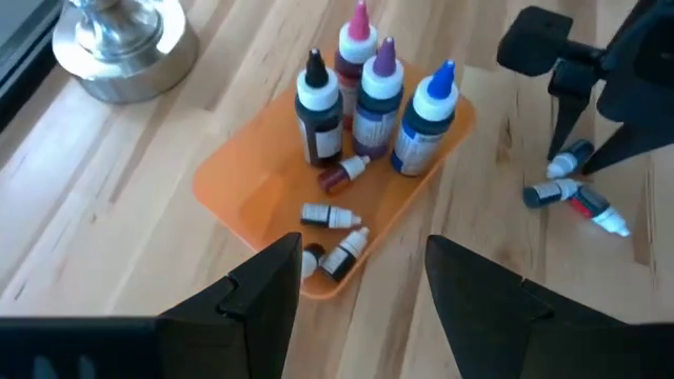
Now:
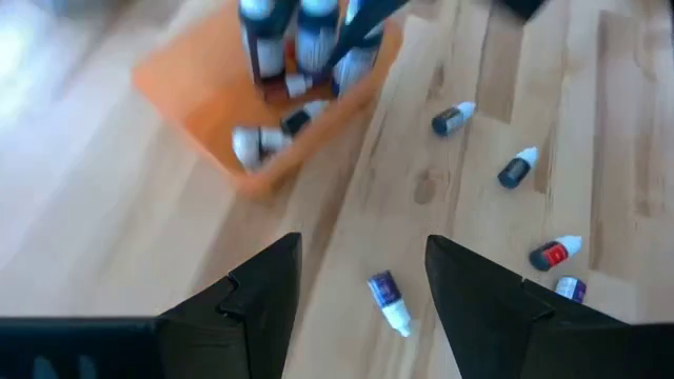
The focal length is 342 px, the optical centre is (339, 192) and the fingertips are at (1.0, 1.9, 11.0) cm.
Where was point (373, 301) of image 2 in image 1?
out of view
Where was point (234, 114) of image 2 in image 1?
[291, 195]
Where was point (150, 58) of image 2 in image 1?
[210, 163]
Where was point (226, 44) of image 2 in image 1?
[281, 127]
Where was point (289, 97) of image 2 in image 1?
[348, 175]
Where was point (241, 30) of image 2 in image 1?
[298, 118]
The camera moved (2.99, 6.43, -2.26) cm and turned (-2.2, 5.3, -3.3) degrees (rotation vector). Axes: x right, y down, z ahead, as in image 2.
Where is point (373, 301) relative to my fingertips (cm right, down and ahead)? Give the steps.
Same point in image 1: out of view, so can't triangulate
Estimated depth ≈ 28.6 cm
Right of the camera = (x − centre x) × depth ÷ focal length = (373 − 339) × 28.6 ÷ 342 = 2.8 cm
Down from the camera = (y − centre y) × depth ÷ focal length = (301 − 192) × 28.6 ÷ 342 = 9.1 cm
Offset = (right, down, depth) − fingertips = (2.8, 9.1, 28.6) − (1.0, 1.9, 11.0) = (1.8, 7.2, 17.6) cm
Between the fingers? no
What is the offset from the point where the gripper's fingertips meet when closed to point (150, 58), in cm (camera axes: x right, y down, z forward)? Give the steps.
Same point in image 1: (210, 163)
Lens distortion: small
Without the rotation = (210, 163) rotated by (2.2, -5.3, 3.3) degrees = (174, 140)
Parallax in y = 140 − 58 = 82 px
Pixels from centre = 140 − 192 = -52 px
Depth = (focal length × move down − pixels from centre × move ahead) ÷ parallax = (342 × 6.43 − (-52) × (-2.26)) ÷ 82 = (2199.06 − 117.52) ÷ 82 = 2081.54 ÷ 82 = 25.4 cm
Right of the camera ≈ -14.2 cm
Down from the camera ≈ -10.1 cm
Offset = (right, down, depth) − fingertips = (-14.2, -10.1, 25.4) − (1.0, 1.9, 11.0) = (-15.2, -12.0, 14.4) cm
Between the fingers? no
